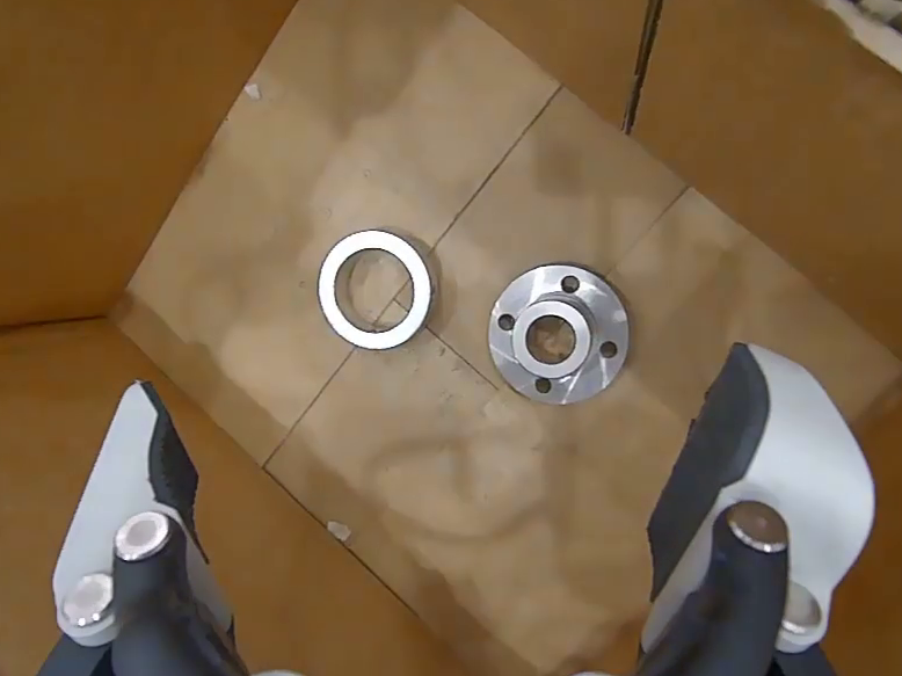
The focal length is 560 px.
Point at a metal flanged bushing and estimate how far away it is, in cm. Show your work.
Location: (559, 327)
Edges: (558, 264), (558, 404)
Size in pixels = 404 - 264 = 140 px
True size: about 5.7 cm
Distance = focal length * true size / size in pixels = 560 * 5.7 / 140 = 22.8 cm
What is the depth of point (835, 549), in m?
0.079
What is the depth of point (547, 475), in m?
0.244
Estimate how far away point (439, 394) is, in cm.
25.1
